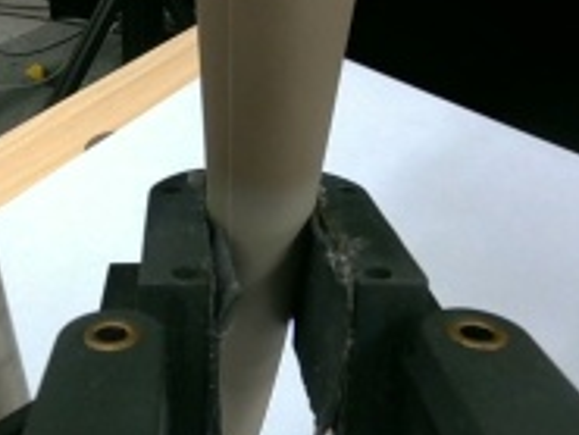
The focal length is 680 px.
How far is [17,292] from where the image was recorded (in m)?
0.414

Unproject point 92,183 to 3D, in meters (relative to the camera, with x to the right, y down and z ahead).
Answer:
(-0.147, -0.026, 0.492)

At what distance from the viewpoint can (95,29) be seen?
153.6 cm

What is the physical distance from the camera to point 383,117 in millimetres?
589

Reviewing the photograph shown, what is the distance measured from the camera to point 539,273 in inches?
18.97

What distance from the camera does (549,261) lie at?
49.1 cm

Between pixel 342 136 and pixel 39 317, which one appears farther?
pixel 342 136

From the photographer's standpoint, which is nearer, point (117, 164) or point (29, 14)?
point (117, 164)

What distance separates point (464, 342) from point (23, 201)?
449mm

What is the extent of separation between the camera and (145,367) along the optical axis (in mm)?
65

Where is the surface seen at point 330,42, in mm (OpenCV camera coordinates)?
(4, -18, 71)

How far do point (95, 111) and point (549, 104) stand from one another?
2.827 ft

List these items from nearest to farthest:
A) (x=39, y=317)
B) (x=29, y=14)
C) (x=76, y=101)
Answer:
1. (x=39, y=317)
2. (x=76, y=101)
3. (x=29, y=14)

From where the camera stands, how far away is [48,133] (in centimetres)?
55.4

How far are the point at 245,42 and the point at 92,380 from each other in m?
0.036

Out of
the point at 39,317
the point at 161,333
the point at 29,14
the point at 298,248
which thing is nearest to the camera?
the point at 161,333

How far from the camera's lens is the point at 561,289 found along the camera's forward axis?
474mm

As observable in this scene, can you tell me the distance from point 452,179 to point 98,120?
29.6 cm

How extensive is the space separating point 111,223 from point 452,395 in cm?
42.4

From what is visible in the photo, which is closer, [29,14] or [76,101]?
[76,101]

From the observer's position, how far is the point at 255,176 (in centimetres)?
8.2

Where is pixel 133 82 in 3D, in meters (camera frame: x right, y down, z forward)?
(-0.147, -0.126, 0.619)

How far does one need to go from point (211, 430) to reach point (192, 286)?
0.71 inches
